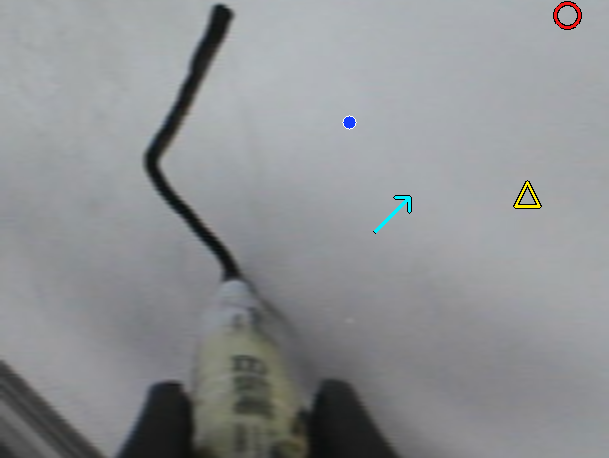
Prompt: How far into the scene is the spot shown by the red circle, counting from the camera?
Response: The camera is 0.15 m from the spot shown by the red circle.

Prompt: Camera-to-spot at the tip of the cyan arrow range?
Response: It's about 0.17 m away.

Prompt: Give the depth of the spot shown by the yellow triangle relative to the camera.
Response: Around 0.16 m.

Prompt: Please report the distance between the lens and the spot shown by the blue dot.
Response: About 0.17 m.

